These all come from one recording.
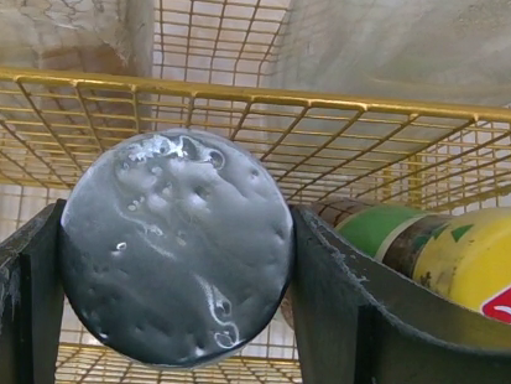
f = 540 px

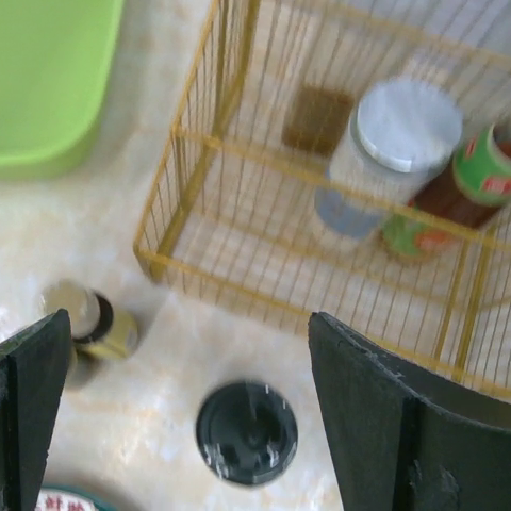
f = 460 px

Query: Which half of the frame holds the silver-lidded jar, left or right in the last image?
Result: right
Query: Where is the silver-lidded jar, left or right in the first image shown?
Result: left
